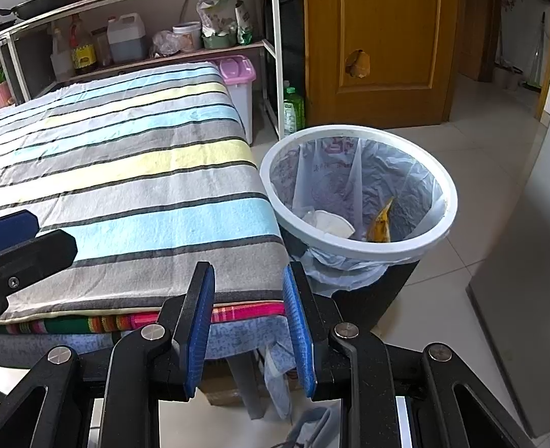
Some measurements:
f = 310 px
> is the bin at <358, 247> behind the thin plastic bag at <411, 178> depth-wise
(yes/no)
no
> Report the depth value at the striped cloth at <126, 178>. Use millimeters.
The distance from the camera to the striped cloth at <126, 178> is 284 millimeters.
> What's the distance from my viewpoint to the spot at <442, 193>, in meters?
The spot at <442, 193> is at a depth of 0.349 meters.
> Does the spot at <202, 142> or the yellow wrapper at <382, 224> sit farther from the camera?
Seen from the camera, of the spot at <202, 142> and the yellow wrapper at <382, 224> the further one is the yellow wrapper at <382, 224>.
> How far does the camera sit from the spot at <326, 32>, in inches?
The z-distance from the camera to the spot at <326, 32> is 40.6 inches.
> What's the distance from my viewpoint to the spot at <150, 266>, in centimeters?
Measured from the camera, the spot at <150, 266> is 20.6 centimeters away.
